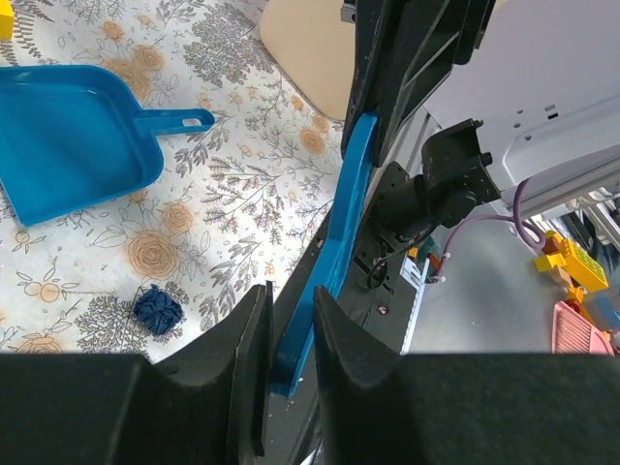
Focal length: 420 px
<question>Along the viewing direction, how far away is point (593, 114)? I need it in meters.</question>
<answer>Estimated at 0.365 m.</answer>
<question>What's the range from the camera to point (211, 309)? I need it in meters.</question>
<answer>The depth is 0.338 m.</answer>
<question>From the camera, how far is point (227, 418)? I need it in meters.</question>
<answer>I'd estimate 0.062 m.</answer>
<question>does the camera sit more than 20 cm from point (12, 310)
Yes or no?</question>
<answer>Yes.</answer>
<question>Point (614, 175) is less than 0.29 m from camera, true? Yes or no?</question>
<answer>No.</answer>
